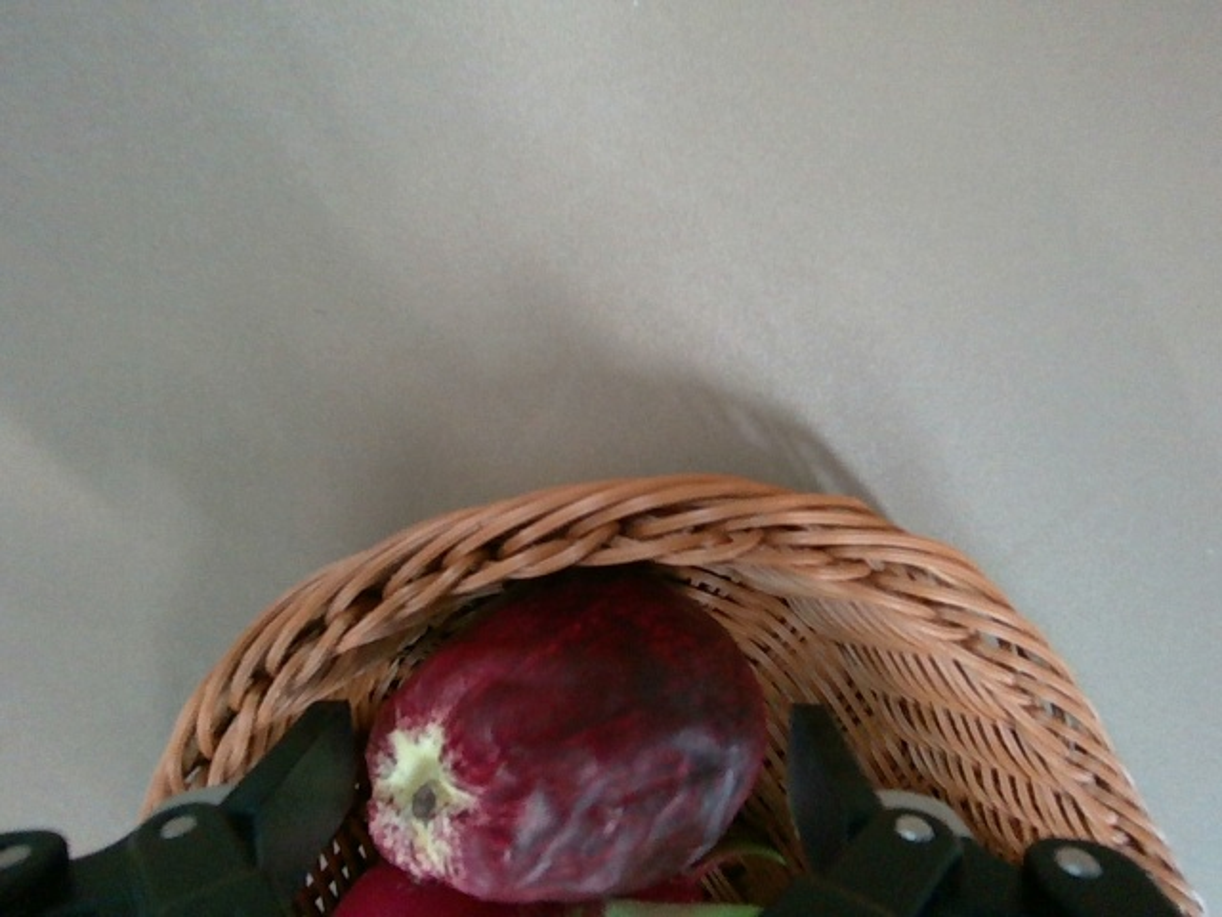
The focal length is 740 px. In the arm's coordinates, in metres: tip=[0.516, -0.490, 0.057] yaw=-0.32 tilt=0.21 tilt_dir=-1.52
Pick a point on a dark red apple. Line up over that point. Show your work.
Dark red apple: pixel (569, 749)
Spot straight below the gripper: (570, 746)
Offset right in the picture: about 0.001 m
Offset up in the picture: about 0.014 m
Picture right, in the arm's axes = (cos(yaw), sin(yaw)) = (cos(-0.32), sin(-0.32)) = (0.949, -0.315)
Picture up, in the arm's axes = (-sin(yaw), cos(yaw)) = (0.315, 0.949)
Move = offset right * picture right + offset up * picture up = 0.001 * (0.949, -0.315) + 0.014 * (0.315, 0.949) = (0.005, 0.013) m
Target = tip + move = (0.516, -0.490) + (0.005, 0.013) = (0.521, -0.477) m
Distance to move = sqrt(0.005^2 + 0.013^2) = 0.014 m
Lined up already (within 0.02 m)? 0.014 < 0.02, so yes
